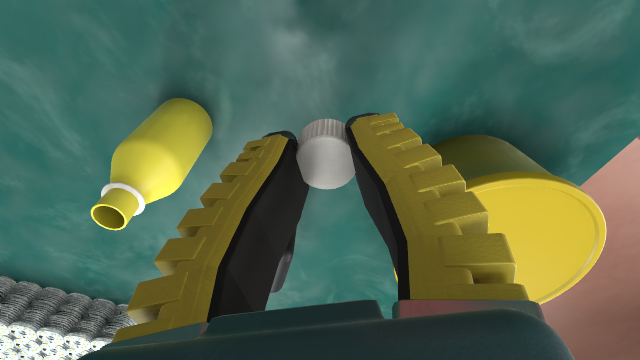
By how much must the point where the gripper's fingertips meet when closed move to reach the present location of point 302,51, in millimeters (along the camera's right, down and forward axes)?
(-16, -91, 124)

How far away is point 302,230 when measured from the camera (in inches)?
14.68

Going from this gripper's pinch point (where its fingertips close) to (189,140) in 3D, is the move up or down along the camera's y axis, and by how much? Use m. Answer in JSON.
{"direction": "up", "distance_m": 0.021}

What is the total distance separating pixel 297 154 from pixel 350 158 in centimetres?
2.1

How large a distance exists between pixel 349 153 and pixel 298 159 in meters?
0.020

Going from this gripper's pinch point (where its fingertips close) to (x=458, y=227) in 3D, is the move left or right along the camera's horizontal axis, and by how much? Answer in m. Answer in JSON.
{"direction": "right", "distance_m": 0.028}

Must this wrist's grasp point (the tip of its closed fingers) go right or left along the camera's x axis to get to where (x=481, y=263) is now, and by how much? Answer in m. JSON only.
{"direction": "right", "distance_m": 0.028}

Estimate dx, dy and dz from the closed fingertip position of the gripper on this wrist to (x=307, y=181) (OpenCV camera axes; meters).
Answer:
(-0.008, 0.009, 0.001)

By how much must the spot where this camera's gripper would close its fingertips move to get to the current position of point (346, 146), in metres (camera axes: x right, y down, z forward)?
(0.008, -0.004, -0.009)

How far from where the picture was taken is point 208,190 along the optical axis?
0.111m

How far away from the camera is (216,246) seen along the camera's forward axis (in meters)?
0.089

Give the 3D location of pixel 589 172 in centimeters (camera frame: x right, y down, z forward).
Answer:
(25.4, -0.7, 31.9)

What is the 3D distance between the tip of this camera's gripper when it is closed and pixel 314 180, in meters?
0.010

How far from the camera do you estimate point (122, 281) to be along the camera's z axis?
0.433 metres

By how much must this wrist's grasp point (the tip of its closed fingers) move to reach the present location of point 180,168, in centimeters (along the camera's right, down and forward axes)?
(-10.0, 0.1, 9.7)

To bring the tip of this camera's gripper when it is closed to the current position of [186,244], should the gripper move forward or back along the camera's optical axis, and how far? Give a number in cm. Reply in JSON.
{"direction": "back", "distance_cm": 5.0}

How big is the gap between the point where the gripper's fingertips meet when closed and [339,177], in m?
0.009

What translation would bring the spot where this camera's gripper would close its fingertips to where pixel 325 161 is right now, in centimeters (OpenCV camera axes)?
(-0.1, 0.1, -0.5)

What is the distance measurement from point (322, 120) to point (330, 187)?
28mm

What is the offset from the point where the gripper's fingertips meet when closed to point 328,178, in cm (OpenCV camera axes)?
(0.1, 0.8, 0.0)
